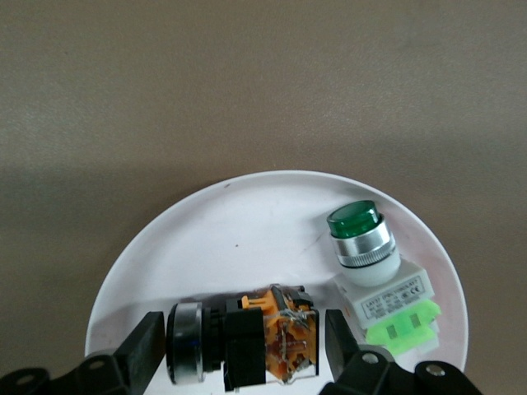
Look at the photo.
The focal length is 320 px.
### Which vertical rule-of-thirds line is the green switch at (375, 276) farther from: right or left?
left

### Making a two-panel strip of the green switch at (375, 276) and the orange switch at (247, 344) arranged as they are in the photo, which panel goes on the left, the orange switch at (247, 344) or the green switch at (375, 276)?
the orange switch

